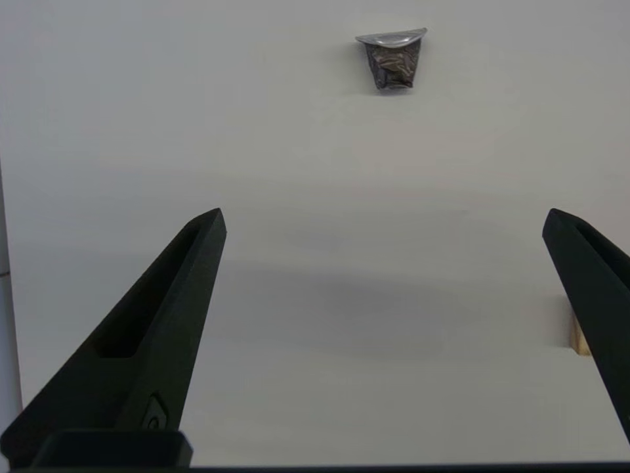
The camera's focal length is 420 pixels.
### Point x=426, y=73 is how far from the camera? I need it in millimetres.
Somewhere near 224 millimetres.

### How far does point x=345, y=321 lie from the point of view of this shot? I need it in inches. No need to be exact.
10 inches from the camera.

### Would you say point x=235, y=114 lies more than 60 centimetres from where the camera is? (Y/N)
N.

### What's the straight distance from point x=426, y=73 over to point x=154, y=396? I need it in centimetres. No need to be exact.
Roughly 21 centimetres in a straight line.

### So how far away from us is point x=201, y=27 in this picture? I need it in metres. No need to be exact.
I'd say 0.24 metres.

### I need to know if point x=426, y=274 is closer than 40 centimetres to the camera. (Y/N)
Y.

